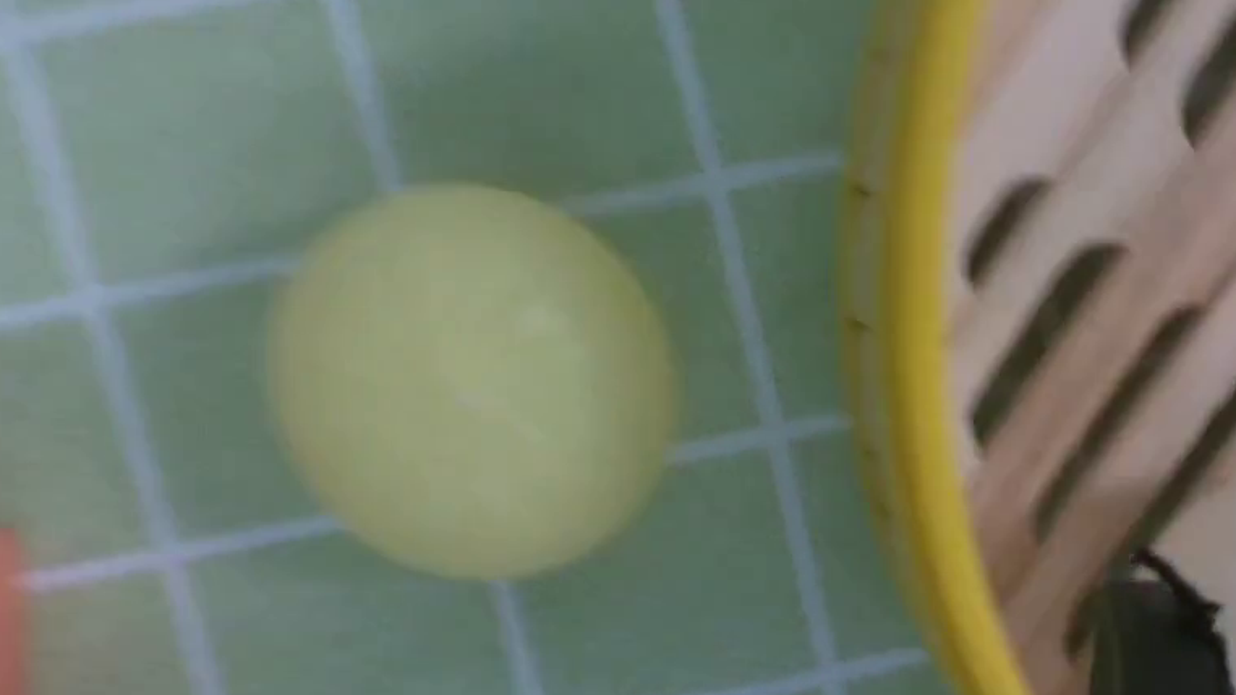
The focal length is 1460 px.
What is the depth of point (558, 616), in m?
0.23
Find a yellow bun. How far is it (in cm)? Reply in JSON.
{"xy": [468, 334], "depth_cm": 18.6}
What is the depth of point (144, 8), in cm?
21.4
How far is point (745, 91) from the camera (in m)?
0.22
